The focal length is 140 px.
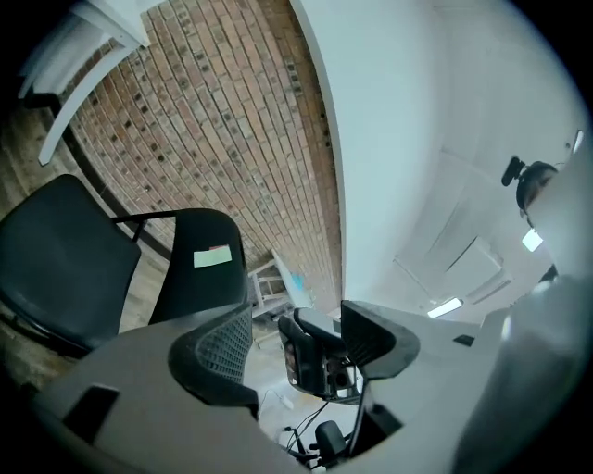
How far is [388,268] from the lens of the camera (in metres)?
2.838

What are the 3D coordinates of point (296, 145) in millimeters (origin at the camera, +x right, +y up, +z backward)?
(5, 529, -751)

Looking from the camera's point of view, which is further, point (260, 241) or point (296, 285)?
point (296, 285)

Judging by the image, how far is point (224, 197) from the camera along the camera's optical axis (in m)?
0.773

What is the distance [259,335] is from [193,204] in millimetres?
1650

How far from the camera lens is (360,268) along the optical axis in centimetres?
200.3

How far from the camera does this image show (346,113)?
0.589 meters

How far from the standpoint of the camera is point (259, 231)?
1.034 metres

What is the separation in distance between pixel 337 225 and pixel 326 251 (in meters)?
0.356

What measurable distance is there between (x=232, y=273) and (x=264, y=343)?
1.706 m

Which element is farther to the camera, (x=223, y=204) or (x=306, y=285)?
(x=306, y=285)

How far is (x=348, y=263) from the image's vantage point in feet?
5.552

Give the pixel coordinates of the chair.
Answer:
(200, 268)

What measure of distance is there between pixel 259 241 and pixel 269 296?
429 millimetres

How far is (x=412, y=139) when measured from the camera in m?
0.848

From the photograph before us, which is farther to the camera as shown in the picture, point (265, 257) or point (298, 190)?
point (265, 257)

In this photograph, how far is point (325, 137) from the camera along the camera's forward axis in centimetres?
77.8

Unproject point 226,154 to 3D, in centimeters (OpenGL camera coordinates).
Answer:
(-36.0, 42.4, -63.6)
